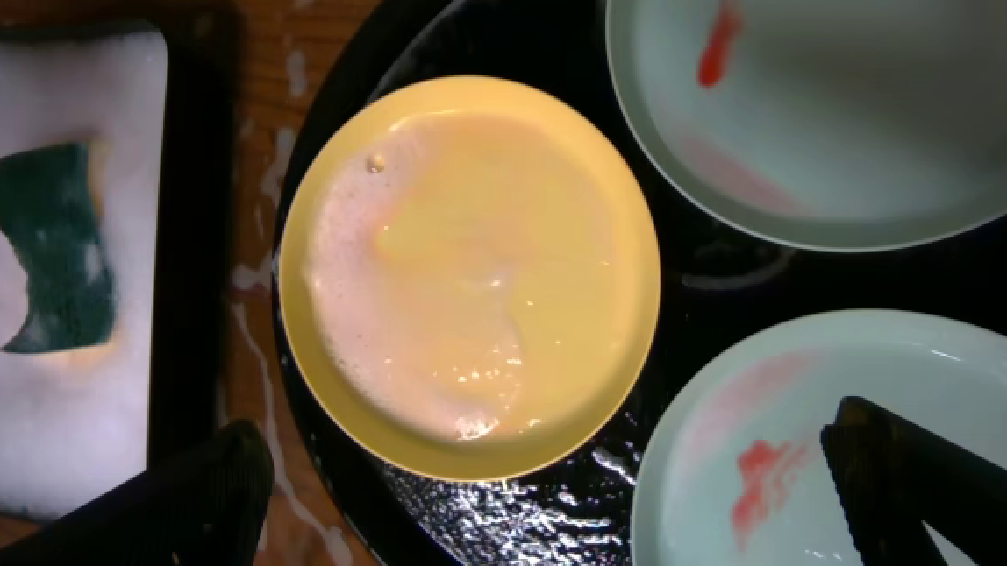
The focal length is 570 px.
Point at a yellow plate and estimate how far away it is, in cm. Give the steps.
Pixel: (430, 458)
Endpoints: (468, 77), (468, 479)
Size in the image = 479 − 77 = 402 px
True size ≈ 18.3 cm
Depth = focal length × true size / size in the image = 570 × 18.3 / 402 = 25.9 cm
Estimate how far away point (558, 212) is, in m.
0.26
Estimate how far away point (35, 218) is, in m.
0.31
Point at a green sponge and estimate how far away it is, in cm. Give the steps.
Pixel: (41, 198)
Endpoints: (47, 148), (60, 349)
Size in the image = √((60 − 47)² + (349 − 148)²) = 201 px
True size ≈ 11.1 cm
Depth = focal length × true size / size in the image = 570 × 11.1 / 201 = 31.5 cm
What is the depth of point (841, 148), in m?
0.23
